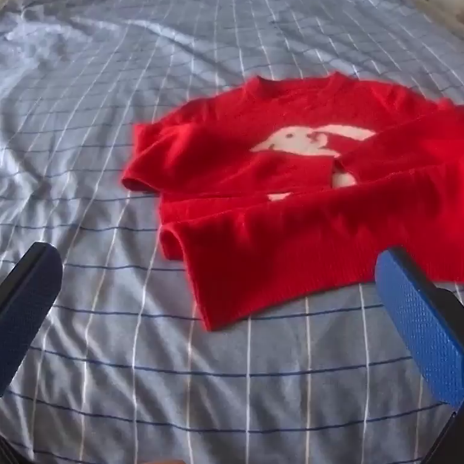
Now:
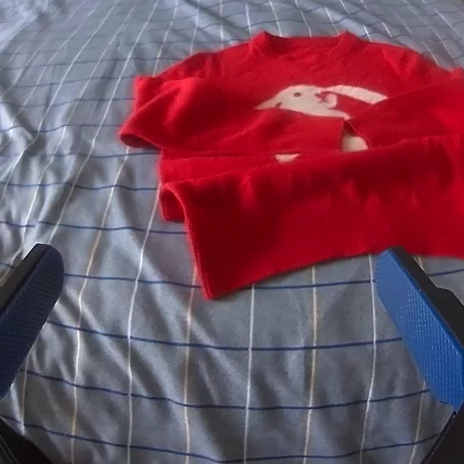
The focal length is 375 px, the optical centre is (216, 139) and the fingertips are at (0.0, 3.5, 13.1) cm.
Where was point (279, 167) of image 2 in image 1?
[272, 205]
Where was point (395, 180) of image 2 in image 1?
[384, 211]
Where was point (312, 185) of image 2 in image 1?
[303, 221]
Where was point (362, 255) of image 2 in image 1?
[353, 284]
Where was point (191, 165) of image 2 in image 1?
[189, 207]
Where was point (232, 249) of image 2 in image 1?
[229, 284]
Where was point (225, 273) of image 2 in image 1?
[223, 306]
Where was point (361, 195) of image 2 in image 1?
[350, 228]
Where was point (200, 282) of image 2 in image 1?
[199, 315]
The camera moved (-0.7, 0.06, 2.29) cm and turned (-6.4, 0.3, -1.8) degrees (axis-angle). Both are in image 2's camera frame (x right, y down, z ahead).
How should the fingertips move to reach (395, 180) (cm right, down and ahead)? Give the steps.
In image 1: (384, 211)
Lens distortion: too large to triangulate
Estimated depth ≈ 32.1 cm
Right of the camera ≈ 16.8 cm
Down from the camera ≈ 3.8 cm
From the fingertips = (right, down, depth) - fingertips = (16.8, 3.8, 32.1) - (0.0, 3.5, 13.1) = (16.8, 0.3, 19.0) cm
Would the fingertips close on that exact spot? no
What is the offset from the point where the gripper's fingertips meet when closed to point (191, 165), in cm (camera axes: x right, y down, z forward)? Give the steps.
In image 1: (189, 207)
Lens distortion: small
Corrected for the turn = (189, 207) rotated by (6.4, -0.3, 1.8) degrees = (186, 164)
Shift in x = 186 - 191 = -5 px, too small to triangulate
Estimated depth ≈ 36.2 cm
Right of the camera = (x - centre x) · depth / focal length = (191 - 216) · 36.2 / 375 = -2.4 cm
Down from the camera = (y - centre y) · depth / focal length = (165 - 139) · 36.2 / 375 = 2.5 cm
From the fingertips = (right, down, depth) - fingertips = (-2.4, 2.5, 36.2) - (0.0, 3.5, 13.1) = (-2.4, -1.0, 23.1) cm
Would the fingertips close on that exact spot? no
